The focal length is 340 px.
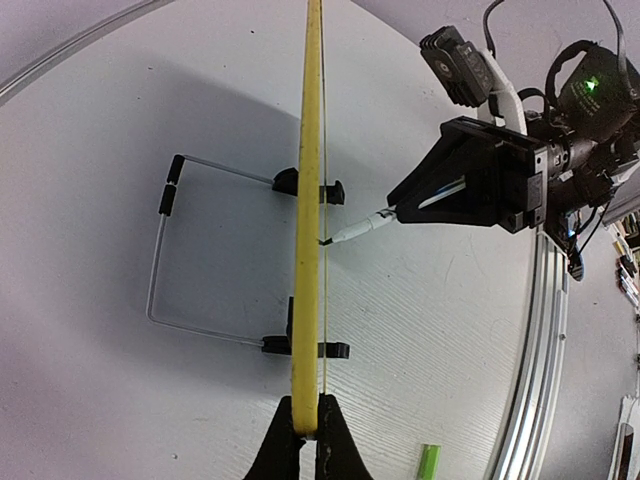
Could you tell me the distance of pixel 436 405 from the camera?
1.009ft

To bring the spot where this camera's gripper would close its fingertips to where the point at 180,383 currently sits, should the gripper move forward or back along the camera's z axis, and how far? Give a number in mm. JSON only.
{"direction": "forward", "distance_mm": 141}

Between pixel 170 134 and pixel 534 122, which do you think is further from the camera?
pixel 170 134

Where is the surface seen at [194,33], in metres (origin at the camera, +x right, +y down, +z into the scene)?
(-0.160, -0.274, 0.392)

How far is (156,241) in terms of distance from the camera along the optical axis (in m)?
0.272

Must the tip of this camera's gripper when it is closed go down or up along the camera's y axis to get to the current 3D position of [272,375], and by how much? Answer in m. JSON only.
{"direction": "down", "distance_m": 0.066}

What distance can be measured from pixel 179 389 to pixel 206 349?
0.131 feet

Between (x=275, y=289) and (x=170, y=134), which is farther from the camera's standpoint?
(x=170, y=134)

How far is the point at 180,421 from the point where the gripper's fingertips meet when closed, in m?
0.188

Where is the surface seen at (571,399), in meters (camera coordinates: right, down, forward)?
(0.402, 0.256, 0.376)

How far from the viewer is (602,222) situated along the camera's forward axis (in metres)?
0.665

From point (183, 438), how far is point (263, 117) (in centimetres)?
33.2

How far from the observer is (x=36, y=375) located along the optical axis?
0.189 metres

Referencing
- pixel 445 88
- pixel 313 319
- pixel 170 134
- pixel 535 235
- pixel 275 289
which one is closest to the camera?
pixel 313 319

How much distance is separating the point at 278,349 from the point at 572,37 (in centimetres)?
74.5

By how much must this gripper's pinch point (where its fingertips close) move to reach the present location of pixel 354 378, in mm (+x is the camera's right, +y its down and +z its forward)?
(39, 80, 196)

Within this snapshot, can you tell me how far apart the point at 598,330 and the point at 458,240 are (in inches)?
16.07

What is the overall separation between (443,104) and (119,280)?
0.558m

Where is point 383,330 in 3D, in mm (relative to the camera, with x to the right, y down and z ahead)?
(71, 95, 320)

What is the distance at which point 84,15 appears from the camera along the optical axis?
33.2cm

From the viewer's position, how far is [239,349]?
0.264m

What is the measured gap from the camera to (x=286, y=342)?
0.884 ft

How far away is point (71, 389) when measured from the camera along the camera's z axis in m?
0.198

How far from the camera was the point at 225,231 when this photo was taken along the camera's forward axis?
0.301 m

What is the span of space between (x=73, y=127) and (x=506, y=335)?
56.5 cm

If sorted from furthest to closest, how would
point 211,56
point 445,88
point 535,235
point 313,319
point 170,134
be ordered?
point 535,235
point 211,56
point 170,134
point 445,88
point 313,319

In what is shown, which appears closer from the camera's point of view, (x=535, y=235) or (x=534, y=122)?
(x=534, y=122)
